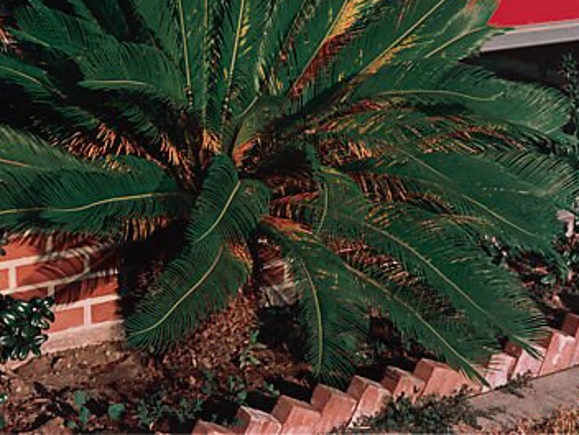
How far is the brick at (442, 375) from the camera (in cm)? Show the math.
Edges: (414, 371), (470, 384)
Physical size ≈ 19.1 cm
Size in the image = √((470 - 414)² + (384 - 371)²) = 57 px
Focal length ≈ 1190 px
Depth = focal length · physical size / size in the image = 1190 · 19.1 / 57 = 398.8 cm
